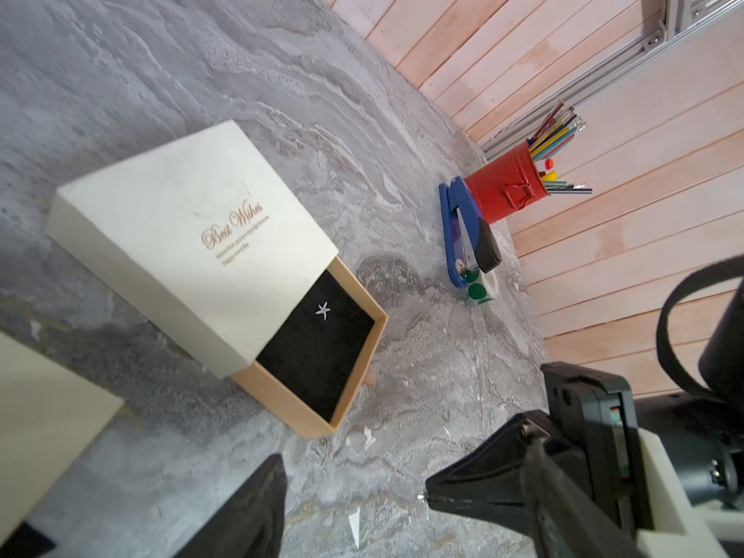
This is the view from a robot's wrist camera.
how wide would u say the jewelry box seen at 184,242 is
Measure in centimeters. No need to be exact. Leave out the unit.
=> 10
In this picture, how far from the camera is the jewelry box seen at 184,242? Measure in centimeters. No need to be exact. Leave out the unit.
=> 14
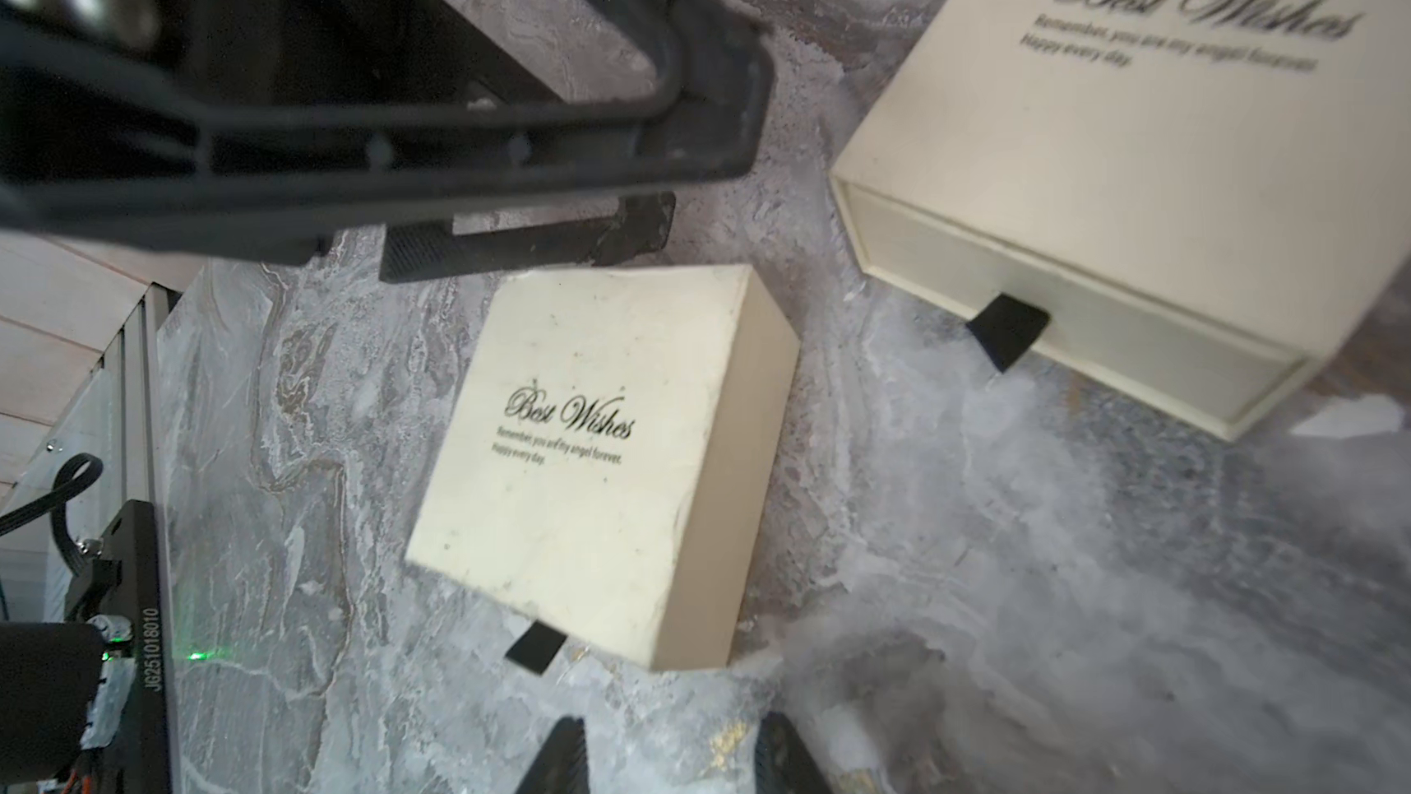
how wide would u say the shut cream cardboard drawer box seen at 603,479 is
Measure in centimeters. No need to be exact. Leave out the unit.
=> 8
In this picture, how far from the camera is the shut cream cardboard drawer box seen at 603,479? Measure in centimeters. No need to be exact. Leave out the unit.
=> 12
